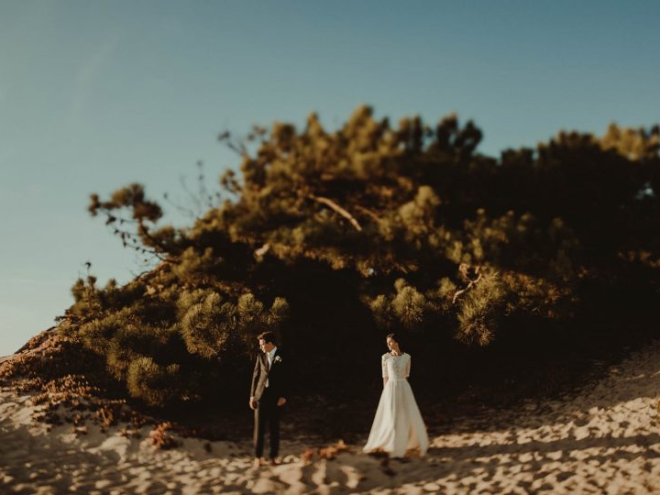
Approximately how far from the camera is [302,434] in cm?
860

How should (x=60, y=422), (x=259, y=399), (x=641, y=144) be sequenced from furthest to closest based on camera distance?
1. (x=641, y=144)
2. (x=60, y=422)
3. (x=259, y=399)

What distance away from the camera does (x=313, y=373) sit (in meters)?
11.1

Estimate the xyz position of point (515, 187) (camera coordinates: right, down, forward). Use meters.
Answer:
(4.48, -1.45, 10.79)

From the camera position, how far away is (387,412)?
6.82m

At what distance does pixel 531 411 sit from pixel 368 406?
340 cm

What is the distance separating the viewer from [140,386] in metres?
8.17

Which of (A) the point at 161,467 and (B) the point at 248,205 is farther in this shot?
(B) the point at 248,205

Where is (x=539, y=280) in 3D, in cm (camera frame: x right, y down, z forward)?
(430, 67, 918)

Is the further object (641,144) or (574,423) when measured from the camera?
(641,144)

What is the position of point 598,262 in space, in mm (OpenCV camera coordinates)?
(6634, 373, 11092)

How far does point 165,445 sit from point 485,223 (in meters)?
7.33

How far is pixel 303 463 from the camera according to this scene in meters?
6.42

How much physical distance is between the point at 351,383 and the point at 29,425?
6.80 meters

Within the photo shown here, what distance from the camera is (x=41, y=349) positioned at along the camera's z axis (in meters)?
11.2

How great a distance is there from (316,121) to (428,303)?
14.5 ft

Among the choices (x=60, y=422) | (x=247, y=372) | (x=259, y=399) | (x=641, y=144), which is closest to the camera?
(x=259, y=399)

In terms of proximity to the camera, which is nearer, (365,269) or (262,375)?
(262,375)

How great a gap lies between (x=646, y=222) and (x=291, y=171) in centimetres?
928

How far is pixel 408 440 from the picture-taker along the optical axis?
6860 mm

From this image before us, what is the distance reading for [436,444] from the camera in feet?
25.1

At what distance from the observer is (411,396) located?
6860 mm

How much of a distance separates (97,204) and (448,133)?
322 inches
